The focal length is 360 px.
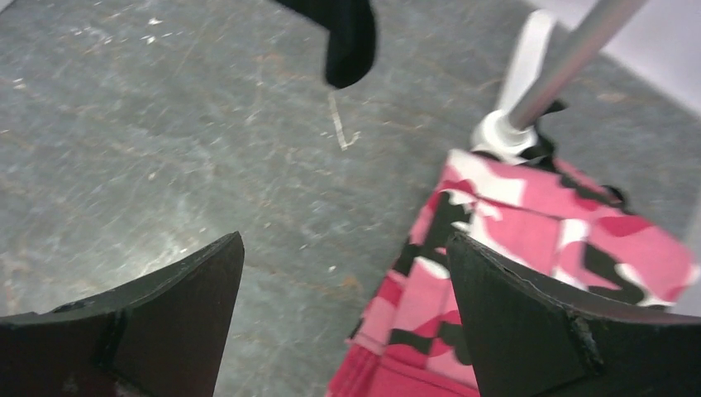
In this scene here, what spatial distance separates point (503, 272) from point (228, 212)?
28.2 centimetres

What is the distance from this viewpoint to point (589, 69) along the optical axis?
44.8 cm

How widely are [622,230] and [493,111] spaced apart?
7.07 inches

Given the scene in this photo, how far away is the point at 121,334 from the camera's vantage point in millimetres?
69

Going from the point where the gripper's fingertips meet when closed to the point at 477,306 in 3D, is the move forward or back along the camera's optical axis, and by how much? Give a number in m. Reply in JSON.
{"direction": "back", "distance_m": 0.035}

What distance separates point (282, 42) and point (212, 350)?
1.203 feet

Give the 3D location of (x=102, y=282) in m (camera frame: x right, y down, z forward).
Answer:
(-0.209, 0.070, 0.301)

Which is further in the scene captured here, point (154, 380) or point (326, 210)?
point (326, 210)

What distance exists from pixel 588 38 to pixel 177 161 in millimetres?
353

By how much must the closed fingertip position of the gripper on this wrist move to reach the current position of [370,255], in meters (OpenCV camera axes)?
(0.022, 0.035, 0.187)

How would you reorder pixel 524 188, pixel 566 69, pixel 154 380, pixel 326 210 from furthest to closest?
1. pixel 326 210
2. pixel 524 188
3. pixel 566 69
4. pixel 154 380

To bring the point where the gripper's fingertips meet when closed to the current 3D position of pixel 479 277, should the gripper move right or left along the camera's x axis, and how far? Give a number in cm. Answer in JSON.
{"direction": "right", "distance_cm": 4.3}

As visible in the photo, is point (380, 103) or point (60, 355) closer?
point (60, 355)

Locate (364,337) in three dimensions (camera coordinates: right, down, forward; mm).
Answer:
(12, 104, 270)

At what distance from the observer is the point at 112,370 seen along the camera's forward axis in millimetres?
67

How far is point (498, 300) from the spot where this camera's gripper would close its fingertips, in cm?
6.8

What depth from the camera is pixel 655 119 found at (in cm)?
43.5

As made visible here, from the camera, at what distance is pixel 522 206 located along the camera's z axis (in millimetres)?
298

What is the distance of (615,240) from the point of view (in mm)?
298

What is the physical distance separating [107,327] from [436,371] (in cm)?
24.5

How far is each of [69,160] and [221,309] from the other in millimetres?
310

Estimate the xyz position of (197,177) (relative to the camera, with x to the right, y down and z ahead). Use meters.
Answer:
(-0.144, -0.021, 0.340)

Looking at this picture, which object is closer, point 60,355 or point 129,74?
point 60,355

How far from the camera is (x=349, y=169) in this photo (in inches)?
14.25

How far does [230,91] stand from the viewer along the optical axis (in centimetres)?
37.4

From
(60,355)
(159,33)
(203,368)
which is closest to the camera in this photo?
(60,355)

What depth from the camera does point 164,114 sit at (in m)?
0.36
